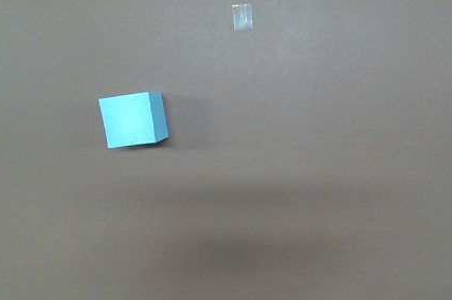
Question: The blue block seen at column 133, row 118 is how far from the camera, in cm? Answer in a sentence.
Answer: The distance from the camera to the blue block seen at column 133, row 118 is 48.8 centimeters.

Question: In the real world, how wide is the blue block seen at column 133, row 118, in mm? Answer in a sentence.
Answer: The blue block seen at column 133, row 118 is roughly 72 millimeters across.

